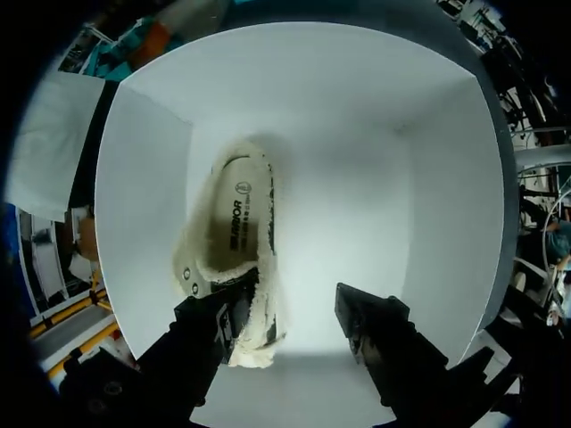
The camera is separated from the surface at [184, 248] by 13.3 cm.
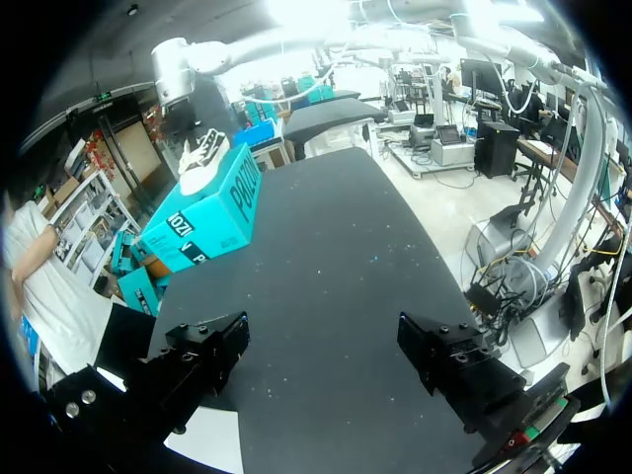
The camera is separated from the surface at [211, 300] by 39.4 cm.
